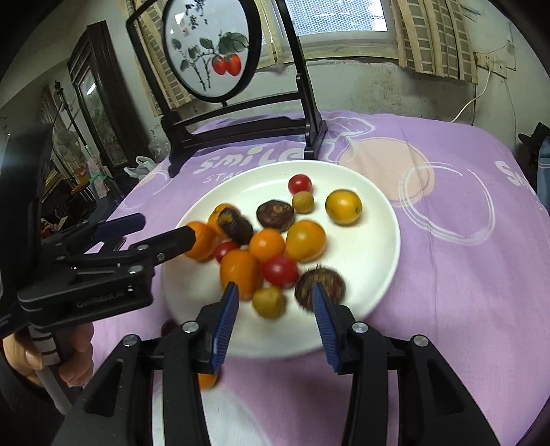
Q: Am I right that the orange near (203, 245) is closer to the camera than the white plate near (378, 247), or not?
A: no
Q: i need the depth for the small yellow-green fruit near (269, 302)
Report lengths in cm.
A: around 16.3 centimetres
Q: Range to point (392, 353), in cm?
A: around 6.5 centimetres
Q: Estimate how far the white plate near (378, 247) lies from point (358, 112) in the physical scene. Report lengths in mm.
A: around 900 millimetres
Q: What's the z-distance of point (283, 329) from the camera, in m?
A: around 0.166 metres
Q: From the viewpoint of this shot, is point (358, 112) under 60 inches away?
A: yes
